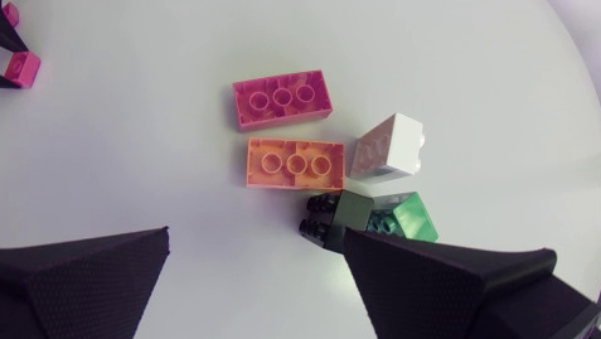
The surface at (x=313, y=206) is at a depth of 18 cm.
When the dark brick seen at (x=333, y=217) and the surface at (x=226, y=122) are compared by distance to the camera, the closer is the dark brick seen at (x=333, y=217).
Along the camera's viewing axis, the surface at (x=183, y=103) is 20 cm out.
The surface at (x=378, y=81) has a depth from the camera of 22 cm.
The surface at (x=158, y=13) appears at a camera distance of 20 cm.
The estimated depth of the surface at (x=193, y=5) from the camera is 21 cm.
